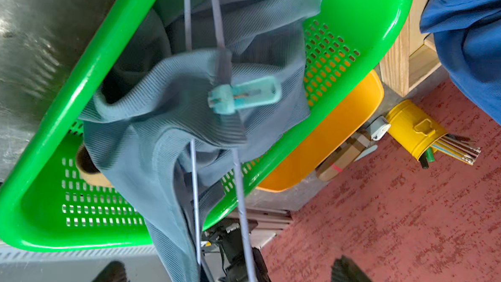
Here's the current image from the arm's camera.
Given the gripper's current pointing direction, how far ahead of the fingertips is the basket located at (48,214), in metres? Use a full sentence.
Ignoring sideways offset, the basket located at (48,214) is ahead of the fingertips along the approach axis by 0.129 m.
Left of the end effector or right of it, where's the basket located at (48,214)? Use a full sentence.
Horizontally, the basket located at (48,214) is offset from the gripper to the left.
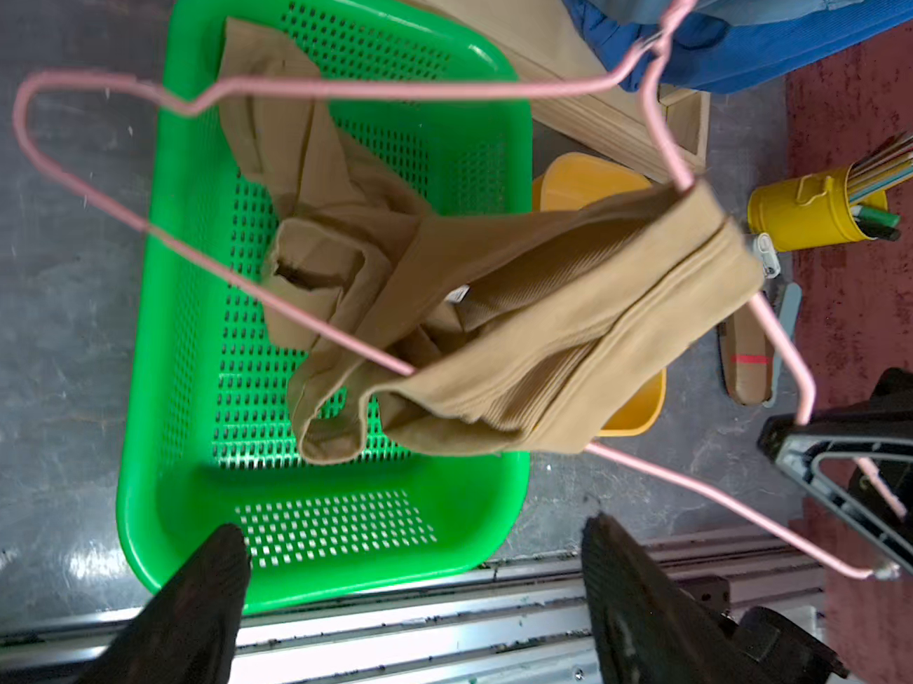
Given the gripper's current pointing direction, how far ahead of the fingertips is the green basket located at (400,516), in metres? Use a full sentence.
Ignoring sideways offset, the green basket is ahead of the fingertips along the approach axis by 0.177 m.
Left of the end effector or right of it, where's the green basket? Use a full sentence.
Horizontally, the green basket is offset from the gripper to the left.
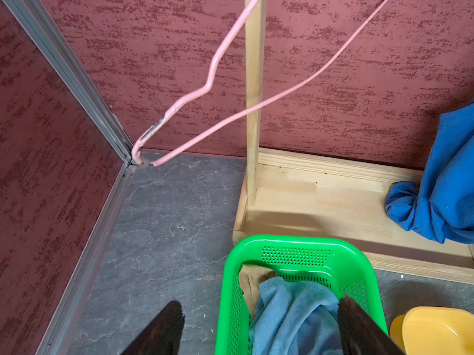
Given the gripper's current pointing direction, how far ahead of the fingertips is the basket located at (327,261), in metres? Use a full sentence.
Ignoring sideways offset, the basket located at (327,261) is ahead of the fingertips along the approach axis by 0.267 m.
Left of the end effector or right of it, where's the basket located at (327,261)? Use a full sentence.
Horizontally, the basket located at (327,261) is offset from the gripper to the right.
